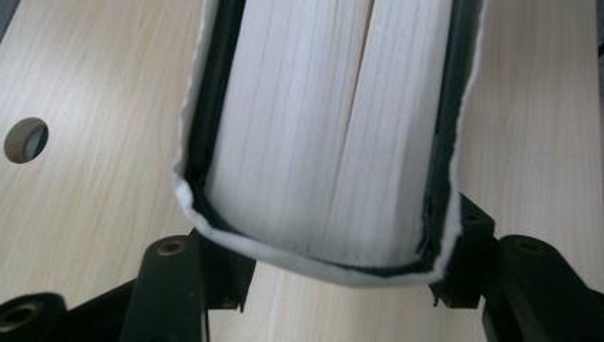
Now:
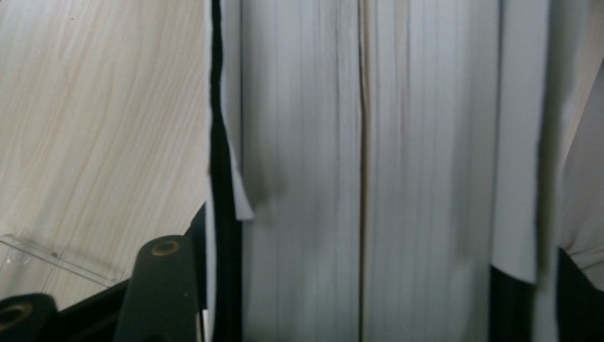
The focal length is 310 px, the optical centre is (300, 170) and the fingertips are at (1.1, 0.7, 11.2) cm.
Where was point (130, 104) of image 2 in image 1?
[154, 221]
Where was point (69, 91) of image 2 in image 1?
[98, 219]
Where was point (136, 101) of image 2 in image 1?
[160, 217]
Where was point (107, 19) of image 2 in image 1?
[131, 148]
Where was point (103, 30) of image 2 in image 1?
[128, 158]
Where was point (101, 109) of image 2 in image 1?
[128, 230]
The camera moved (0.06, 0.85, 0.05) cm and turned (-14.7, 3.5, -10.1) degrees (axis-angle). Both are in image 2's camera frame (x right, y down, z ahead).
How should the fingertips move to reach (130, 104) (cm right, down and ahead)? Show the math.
Same point in image 1: (154, 221)
Lens distortion: small
Without the rotation = (154, 221) rotated by (14.7, -3.5, 10.1) degrees = (130, 113)
Parallax in y = 113 - 104 = 9 px, too small to triangulate
Depth by eye: about 26.0 cm
Right of the camera: about -14.4 cm
Down from the camera: about -5.6 cm
Offset = (right, down, depth) - fingertips = (-14.4, -5.6, 26.0) - (1.1, 0.7, 11.2) = (-15.5, -6.3, 14.8) cm
Would closing now pinch that exact spot? no
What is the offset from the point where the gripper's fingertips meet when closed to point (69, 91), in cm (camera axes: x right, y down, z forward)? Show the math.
Same point in image 1: (98, 219)
Lens distortion: small
Without the rotation = (98, 219) rotated by (14.7, -3.5, 10.1) degrees = (70, 100)
Parallax in y = 100 - 91 = 9 px, too small to triangulate
Depth by eye: about 26.3 cm
Right of the camera: about -19.9 cm
Down from the camera: about -6.8 cm
Offset = (right, down, depth) - fingertips = (-19.9, -6.8, 26.3) - (1.1, 0.7, 11.2) = (-21.0, -7.5, 15.1) cm
Would closing now pinch that exact spot? no
